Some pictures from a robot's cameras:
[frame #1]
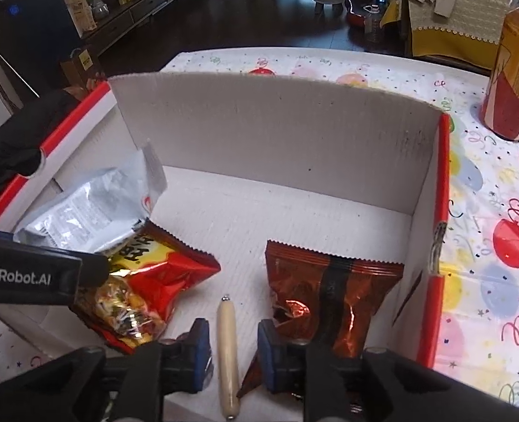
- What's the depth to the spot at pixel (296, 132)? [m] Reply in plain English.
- 0.265 metres from the camera.
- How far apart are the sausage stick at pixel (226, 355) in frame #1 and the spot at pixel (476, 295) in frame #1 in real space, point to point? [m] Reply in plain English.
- About 0.195 metres, straight-line.
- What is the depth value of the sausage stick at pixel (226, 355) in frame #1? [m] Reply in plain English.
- Estimated at 0.215 metres.
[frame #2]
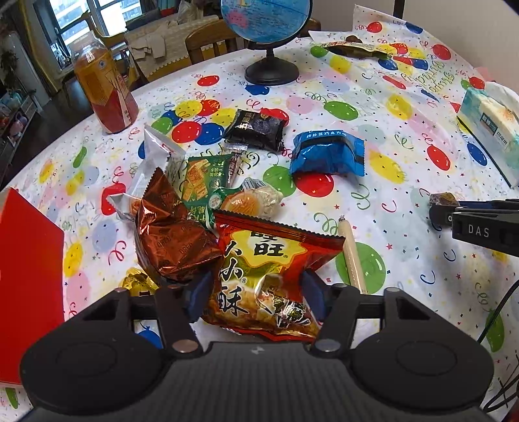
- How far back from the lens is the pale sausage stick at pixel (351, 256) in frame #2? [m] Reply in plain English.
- About 0.198 metres from the camera.
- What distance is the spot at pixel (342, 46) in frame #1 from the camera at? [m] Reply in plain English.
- About 2.058 metres.
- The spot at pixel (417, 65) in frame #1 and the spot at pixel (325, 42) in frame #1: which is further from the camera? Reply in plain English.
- the spot at pixel (325, 42) in frame #1
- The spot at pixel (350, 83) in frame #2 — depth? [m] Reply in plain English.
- I'd say 0.349 metres.
